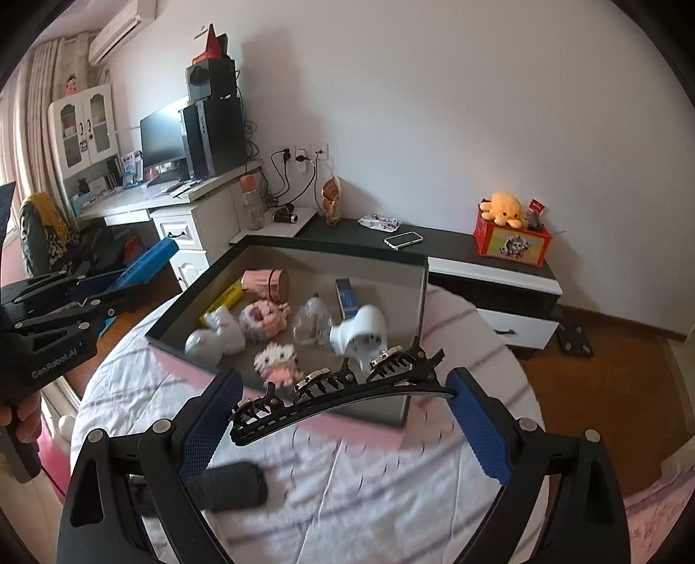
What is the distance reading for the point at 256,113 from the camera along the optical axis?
106.7cm

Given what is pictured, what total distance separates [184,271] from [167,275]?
0.861m

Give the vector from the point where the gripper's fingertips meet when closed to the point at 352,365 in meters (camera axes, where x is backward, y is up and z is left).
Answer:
(-0.141, -0.033, -0.010)

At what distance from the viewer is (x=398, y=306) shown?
338mm

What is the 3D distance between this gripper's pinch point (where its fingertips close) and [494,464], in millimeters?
84

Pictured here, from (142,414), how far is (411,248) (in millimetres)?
1038

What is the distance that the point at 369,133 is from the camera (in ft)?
3.371

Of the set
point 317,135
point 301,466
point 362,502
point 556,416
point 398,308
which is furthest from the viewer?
point 317,135

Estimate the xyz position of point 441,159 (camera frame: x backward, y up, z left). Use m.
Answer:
(-1.009, 0.609, -0.436)

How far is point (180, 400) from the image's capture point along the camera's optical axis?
23.6cm

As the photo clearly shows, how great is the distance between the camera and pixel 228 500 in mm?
157

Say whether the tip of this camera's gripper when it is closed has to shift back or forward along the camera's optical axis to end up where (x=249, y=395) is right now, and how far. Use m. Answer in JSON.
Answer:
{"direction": "forward", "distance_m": 0.078}

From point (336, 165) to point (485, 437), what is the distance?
1288 mm

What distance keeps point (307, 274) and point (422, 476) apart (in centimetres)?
30.9

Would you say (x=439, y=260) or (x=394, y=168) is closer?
(x=439, y=260)

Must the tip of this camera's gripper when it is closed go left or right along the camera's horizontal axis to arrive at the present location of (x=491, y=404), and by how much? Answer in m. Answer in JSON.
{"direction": "right", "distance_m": 0.050}

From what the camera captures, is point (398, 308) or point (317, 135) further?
point (317, 135)

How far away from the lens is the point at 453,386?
10.0cm

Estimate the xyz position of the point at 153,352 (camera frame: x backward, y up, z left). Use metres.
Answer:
(-0.247, -0.063, 0.215)

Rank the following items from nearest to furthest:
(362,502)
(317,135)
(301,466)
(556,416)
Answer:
(362,502) → (301,466) → (556,416) → (317,135)

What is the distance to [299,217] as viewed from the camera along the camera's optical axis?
4.113 feet

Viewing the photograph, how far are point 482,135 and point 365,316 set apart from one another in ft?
3.635

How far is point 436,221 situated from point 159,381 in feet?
4.099

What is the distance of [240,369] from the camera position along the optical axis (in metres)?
0.265

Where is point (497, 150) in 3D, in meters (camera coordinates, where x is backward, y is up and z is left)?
(-0.894, 0.640, -0.676)

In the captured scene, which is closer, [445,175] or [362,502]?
[362,502]

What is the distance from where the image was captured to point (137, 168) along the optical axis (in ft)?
4.552
